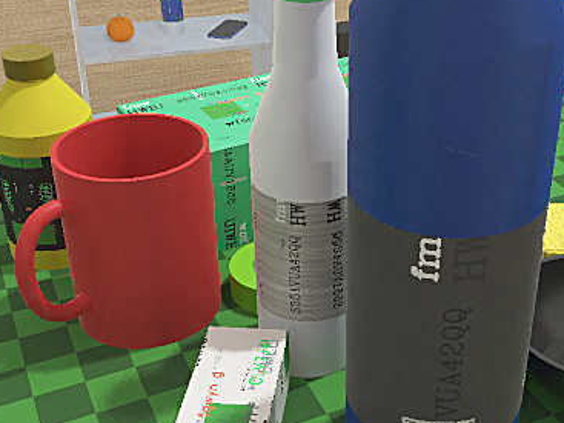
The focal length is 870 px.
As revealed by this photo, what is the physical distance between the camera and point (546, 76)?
309 millimetres

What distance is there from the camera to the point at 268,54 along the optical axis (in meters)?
2.53

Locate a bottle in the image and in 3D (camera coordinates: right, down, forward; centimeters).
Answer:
(303,169), at (1.1, -2.1, 43.2)

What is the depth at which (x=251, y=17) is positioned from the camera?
2.65m

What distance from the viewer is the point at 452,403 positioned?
379 mm

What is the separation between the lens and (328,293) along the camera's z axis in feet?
1.55

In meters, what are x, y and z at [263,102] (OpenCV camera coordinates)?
(-0.009, -0.055, 0.439)

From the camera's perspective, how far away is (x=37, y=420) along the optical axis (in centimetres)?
48.3

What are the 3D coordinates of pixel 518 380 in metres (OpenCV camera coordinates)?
(0.109, 0.078, 0.394)

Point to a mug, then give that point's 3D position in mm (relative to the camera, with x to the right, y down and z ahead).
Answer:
(131, 231), at (-81, 10, 488)

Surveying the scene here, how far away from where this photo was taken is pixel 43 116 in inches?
21.90

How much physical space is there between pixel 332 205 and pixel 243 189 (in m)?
0.16

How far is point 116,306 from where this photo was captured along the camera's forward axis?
1.690ft
